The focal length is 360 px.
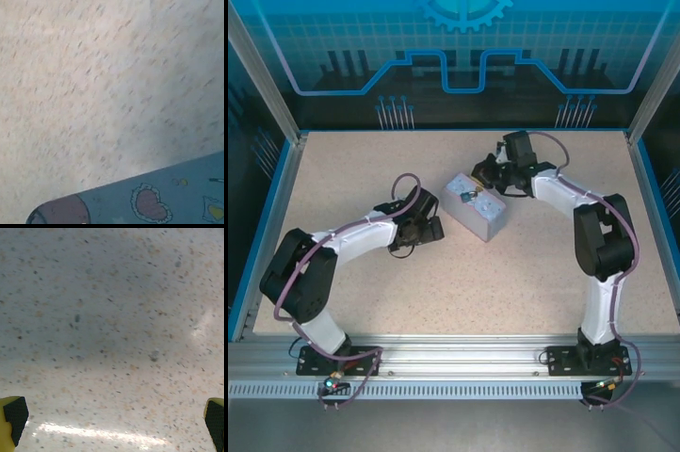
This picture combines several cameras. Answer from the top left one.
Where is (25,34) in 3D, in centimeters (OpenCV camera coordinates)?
(-9.2, -8.3, 38.1)

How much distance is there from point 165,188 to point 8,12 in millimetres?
336

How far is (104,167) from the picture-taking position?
0.947ft

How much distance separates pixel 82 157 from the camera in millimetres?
314

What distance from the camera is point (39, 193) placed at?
1.256 feet

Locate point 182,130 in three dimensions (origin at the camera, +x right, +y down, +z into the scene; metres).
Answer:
(0.044, 0.012, 0.224)

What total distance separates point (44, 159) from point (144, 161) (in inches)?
5.95

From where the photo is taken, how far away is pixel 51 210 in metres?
0.115

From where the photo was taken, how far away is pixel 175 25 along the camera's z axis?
0.735 feet

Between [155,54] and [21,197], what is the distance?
0.271 metres

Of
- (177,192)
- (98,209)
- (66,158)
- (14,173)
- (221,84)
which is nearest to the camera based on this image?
(98,209)

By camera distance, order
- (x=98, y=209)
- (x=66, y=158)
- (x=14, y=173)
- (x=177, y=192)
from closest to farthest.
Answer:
(x=98, y=209) → (x=177, y=192) → (x=66, y=158) → (x=14, y=173)

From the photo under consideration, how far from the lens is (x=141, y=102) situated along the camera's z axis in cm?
25.1

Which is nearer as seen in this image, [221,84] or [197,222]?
[197,222]

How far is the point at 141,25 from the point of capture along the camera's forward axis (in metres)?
0.246

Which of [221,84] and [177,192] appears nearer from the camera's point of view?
[177,192]

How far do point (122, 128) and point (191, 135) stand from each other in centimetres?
6.4

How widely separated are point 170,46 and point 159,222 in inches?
5.21

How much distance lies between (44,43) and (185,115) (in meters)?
0.185

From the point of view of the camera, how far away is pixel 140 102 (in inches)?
9.94

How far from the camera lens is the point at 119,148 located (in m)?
0.274

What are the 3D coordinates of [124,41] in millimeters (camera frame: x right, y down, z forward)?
(9, -51, 260)

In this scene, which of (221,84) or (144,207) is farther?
(221,84)
